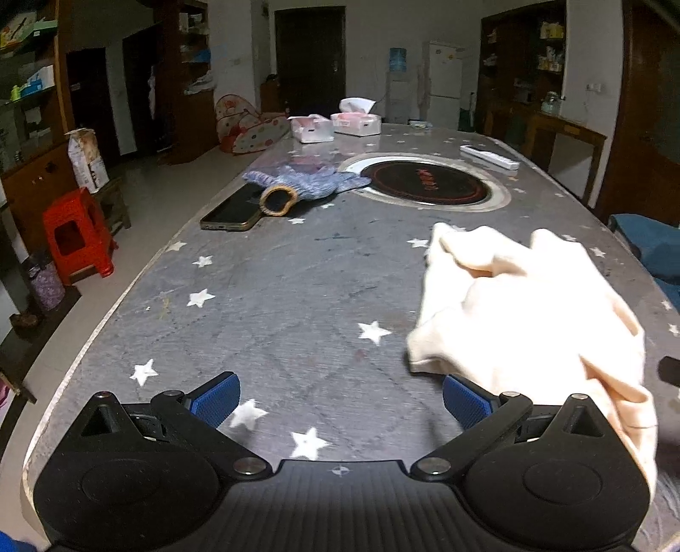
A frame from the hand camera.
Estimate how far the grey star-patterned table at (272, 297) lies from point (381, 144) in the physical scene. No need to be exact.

0.6 m

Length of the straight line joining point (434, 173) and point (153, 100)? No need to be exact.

3.9 m

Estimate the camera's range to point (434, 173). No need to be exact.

0.6 m

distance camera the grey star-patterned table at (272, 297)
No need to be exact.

0.3 m

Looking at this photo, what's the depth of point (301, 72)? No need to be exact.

3.8 m

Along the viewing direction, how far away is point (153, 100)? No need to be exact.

2.7 m

